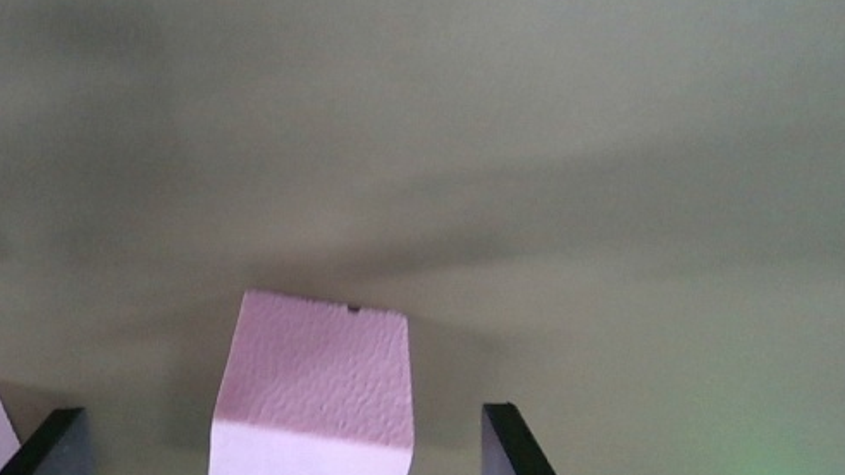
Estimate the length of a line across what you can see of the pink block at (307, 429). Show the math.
Real span ≈ 5.8 cm
Edges: (213, 416), (411, 445)
Span in pixels = √((411 - 213)² + (445 - 416)²) = 200 px
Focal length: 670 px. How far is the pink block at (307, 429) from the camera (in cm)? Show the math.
Depth = focal length × real span / span in pixels = 670 × 5.8 / 200 = 19.4 cm
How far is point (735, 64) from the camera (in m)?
0.192
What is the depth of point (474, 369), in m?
0.253
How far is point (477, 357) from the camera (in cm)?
25.0
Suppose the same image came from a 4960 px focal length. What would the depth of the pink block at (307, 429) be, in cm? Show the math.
Depth = focal length × real span / span in pixels = 4960 × 5.8 / 200 = 143.8 cm
